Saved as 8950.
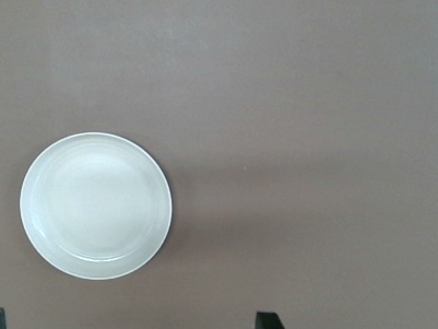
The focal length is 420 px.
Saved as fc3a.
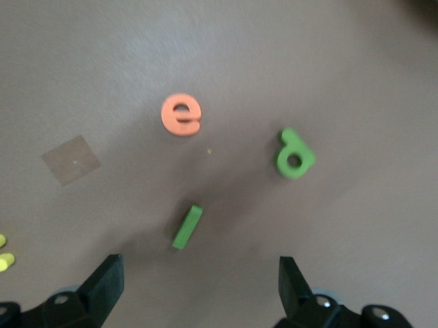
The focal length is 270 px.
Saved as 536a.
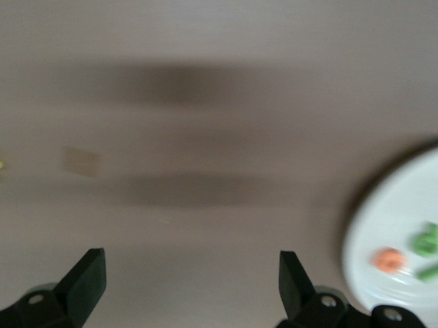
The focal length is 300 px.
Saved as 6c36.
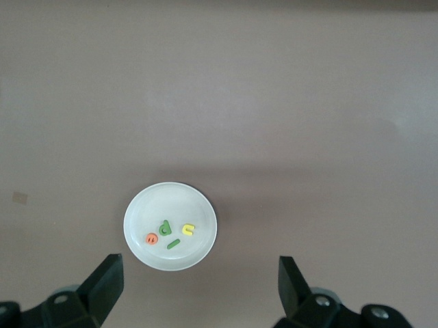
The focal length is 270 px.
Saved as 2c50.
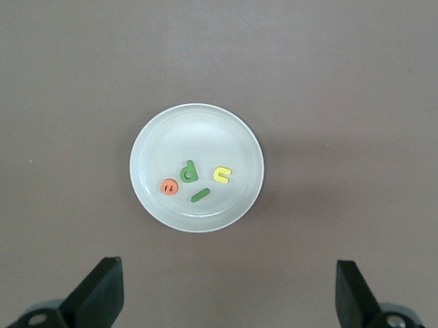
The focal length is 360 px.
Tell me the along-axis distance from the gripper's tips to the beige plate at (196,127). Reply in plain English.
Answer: 0.39 m more.
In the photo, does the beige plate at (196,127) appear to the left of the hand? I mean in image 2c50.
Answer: Yes.
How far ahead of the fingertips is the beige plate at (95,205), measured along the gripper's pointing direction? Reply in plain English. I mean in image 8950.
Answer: About 0.41 m along the axis.
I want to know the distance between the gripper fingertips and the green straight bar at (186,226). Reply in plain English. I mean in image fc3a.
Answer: 0.03 m away.
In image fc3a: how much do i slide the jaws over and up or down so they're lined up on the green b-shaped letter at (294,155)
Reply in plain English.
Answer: 0.06 m to the right and 0.06 m up in the gripper frame.
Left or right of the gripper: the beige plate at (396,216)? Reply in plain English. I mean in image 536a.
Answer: Right!
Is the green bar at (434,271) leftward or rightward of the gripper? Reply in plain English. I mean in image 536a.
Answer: Right, that's it.
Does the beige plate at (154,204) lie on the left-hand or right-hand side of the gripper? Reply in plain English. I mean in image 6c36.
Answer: Pretty sure it's left.
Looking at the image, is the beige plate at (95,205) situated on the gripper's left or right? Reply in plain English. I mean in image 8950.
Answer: Left, judging by the image.
